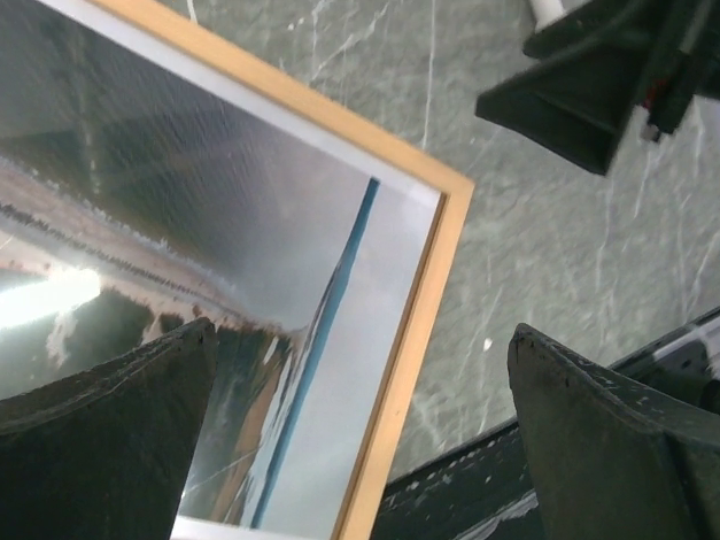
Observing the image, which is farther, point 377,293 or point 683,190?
point 683,190

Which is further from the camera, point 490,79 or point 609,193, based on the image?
point 609,193

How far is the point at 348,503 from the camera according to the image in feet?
1.200

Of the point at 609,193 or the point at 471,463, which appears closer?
the point at 471,463

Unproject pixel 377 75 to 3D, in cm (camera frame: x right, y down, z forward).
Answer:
(1.5, -16.0, 40.7)

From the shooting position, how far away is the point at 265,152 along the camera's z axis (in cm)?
36.1

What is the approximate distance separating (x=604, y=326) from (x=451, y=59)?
30.5cm

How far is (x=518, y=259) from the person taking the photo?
45.7cm

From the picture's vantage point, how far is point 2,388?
294mm

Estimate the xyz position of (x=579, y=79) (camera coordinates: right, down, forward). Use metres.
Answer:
(0.105, -0.091, 0.231)

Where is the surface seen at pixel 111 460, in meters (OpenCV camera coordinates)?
(-0.046, 0.035, 0.093)

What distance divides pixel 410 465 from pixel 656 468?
14.04 inches

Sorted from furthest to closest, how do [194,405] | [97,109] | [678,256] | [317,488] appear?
[678,256], [317,488], [97,109], [194,405]

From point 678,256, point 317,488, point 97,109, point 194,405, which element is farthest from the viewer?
point 678,256

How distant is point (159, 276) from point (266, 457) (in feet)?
0.477

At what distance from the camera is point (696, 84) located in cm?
22.3

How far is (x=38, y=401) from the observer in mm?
86

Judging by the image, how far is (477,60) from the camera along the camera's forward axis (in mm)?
451

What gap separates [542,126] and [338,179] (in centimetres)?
16.8

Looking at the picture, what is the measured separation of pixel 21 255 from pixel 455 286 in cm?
31.1

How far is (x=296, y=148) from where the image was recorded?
0.370 m

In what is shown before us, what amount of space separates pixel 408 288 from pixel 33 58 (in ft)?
0.949

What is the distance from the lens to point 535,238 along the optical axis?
0.467 m
